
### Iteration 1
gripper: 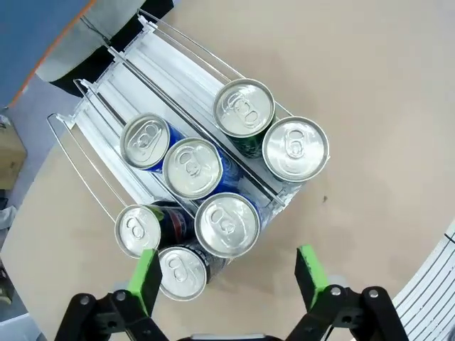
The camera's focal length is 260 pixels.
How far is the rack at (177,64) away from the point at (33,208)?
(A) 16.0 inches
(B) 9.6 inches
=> A
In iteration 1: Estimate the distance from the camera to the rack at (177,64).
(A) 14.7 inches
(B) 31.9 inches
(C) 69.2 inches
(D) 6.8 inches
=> A

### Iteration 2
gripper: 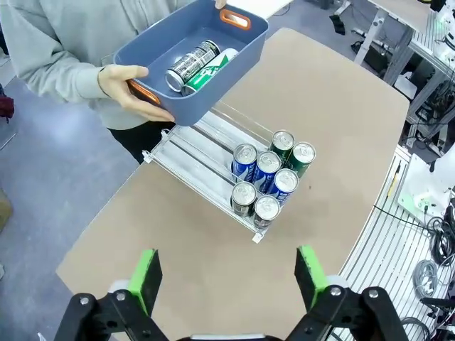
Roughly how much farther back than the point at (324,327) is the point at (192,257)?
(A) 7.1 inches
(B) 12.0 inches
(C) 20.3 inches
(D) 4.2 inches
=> C
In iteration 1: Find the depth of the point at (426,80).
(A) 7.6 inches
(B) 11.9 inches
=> B
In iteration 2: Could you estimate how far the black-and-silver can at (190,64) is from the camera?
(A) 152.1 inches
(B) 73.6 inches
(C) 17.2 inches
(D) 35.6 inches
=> C
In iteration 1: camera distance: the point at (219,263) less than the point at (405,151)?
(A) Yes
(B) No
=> A
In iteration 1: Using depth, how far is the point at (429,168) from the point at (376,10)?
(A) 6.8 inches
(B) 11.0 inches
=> B
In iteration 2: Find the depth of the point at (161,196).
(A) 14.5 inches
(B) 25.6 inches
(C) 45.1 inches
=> B
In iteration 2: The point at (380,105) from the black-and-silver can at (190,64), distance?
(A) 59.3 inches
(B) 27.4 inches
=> B
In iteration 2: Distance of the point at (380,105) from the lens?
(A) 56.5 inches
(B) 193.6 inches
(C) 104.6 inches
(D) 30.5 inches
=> D
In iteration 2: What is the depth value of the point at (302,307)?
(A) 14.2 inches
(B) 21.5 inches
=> B
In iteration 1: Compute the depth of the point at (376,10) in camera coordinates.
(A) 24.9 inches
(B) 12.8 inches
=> B
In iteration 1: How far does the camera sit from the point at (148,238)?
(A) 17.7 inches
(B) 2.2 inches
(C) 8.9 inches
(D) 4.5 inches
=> C
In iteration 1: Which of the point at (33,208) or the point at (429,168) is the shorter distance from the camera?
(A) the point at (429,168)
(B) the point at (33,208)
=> A
